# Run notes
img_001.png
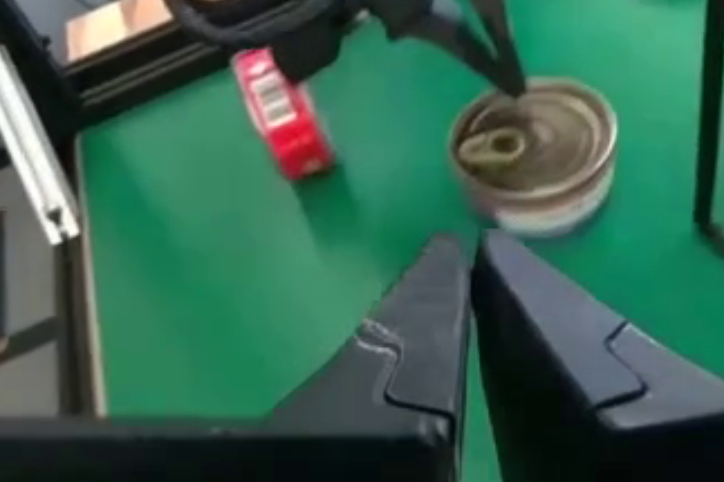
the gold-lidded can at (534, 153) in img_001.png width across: 8.8 centimetres.
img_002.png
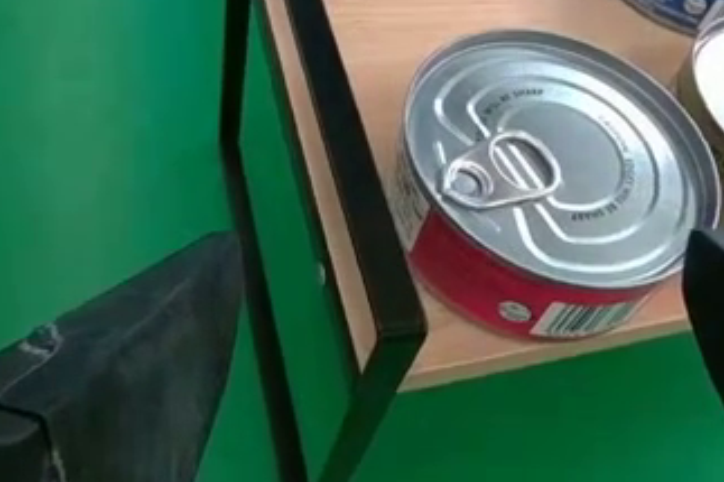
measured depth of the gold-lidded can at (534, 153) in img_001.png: 39.3 centimetres.
